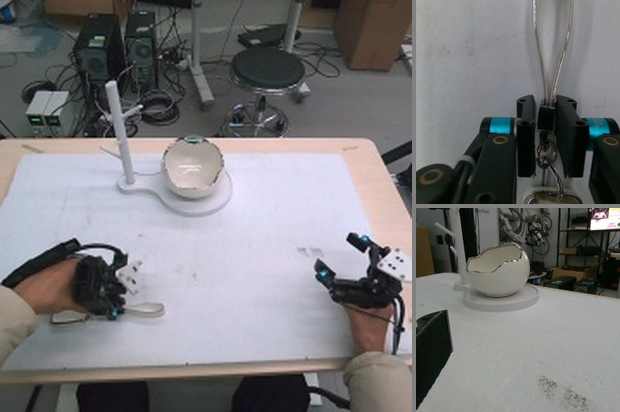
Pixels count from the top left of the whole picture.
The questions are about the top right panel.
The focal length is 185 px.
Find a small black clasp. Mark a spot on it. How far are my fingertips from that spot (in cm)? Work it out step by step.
Where the fingertips would meet: at (543, 114), depth ≈ 11.4 cm
Small black clasp: at (545, 119), depth ≈ 9.2 cm
Ahead = object depth − fingertip depth = 9.2 − 11.4 = -2.2 cm
Right of the fingertips ≈ -0.1 cm
Down from the fingertips ≈ 0.1 cm
Total distance = √(ahead² + right² + down²) = √((-2.2)² + (-0.1)² + 0.1²) = 2.2 cm
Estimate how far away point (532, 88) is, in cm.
11.5
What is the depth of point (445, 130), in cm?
12.0
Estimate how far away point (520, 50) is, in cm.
11.3
